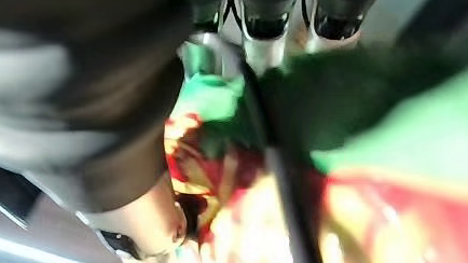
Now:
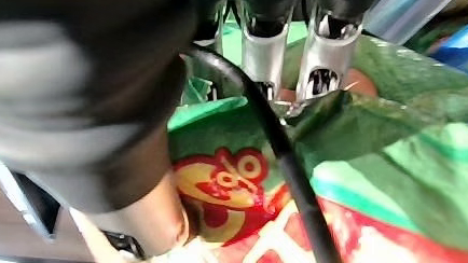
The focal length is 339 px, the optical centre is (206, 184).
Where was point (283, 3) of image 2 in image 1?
on the gripper
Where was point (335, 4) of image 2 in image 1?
on the gripper
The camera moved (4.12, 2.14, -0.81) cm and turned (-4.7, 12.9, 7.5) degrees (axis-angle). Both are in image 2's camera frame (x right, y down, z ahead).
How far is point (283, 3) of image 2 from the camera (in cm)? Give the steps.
Same point in image 1: it moves with the camera, so can't triangulate
Depth by eye ≈ 10.4 cm
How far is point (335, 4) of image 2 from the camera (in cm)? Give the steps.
Same point in image 1: it moves with the camera, so can't triangulate
Depth by eye ≈ 9.6 cm
